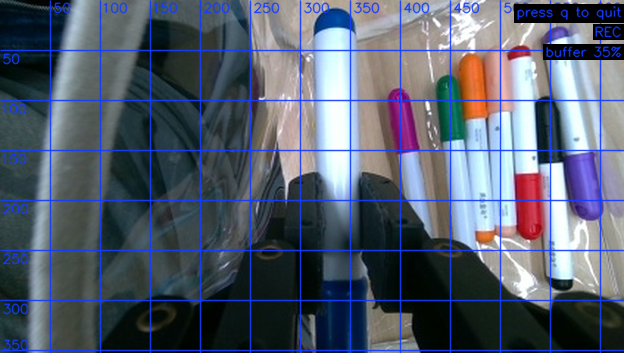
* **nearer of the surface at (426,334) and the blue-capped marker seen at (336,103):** the surface at (426,334)
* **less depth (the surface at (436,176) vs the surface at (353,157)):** the surface at (353,157)
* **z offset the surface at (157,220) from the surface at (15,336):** 7.0cm
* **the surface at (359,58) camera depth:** 24.5cm
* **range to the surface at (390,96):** 23.1cm
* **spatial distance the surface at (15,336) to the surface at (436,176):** 29.3cm
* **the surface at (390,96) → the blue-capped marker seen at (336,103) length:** 12.7cm
